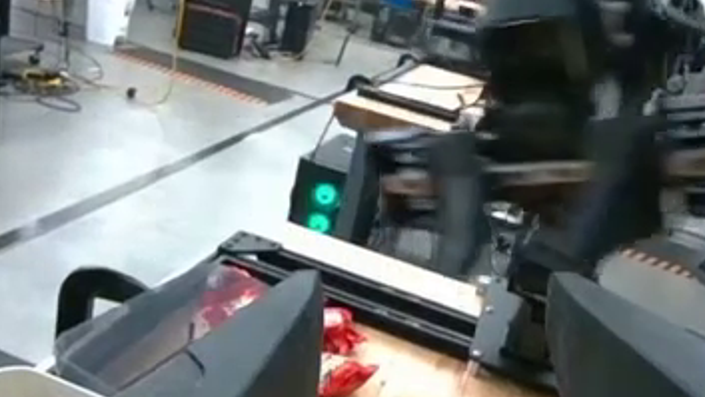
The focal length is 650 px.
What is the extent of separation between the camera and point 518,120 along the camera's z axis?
1.030 ft

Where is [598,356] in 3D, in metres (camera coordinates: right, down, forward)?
(0.033, 0.021, 0.084)

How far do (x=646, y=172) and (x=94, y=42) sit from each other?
550.2 cm

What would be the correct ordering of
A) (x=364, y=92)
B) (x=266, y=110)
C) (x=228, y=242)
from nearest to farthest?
(x=228, y=242) → (x=364, y=92) → (x=266, y=110)

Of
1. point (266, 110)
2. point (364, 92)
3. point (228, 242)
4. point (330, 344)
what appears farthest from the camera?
point (266, 110)

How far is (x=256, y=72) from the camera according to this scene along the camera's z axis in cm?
552.4

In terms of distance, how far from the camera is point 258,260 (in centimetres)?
79.2

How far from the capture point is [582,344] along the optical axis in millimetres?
89

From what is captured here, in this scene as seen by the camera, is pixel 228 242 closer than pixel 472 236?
No

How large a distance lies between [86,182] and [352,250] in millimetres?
2443

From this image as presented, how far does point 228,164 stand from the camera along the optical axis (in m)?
3.609

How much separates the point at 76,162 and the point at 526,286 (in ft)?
9.703

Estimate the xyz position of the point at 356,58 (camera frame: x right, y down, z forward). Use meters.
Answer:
(0.039, -1.209, 5.598)

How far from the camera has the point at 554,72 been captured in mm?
305

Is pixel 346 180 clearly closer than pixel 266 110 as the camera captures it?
Yes

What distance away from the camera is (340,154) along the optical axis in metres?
2.433

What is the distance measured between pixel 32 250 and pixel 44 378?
215.6 cm

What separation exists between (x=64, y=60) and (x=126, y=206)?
6.933 feet

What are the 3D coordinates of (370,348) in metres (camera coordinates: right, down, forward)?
(0.020, 0.162, 0.701)

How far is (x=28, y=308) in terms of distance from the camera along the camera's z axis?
6.722 feet

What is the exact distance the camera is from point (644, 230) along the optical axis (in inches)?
11.32

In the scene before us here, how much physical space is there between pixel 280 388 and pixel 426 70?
2.435 m

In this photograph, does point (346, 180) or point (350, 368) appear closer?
point (350, 368)
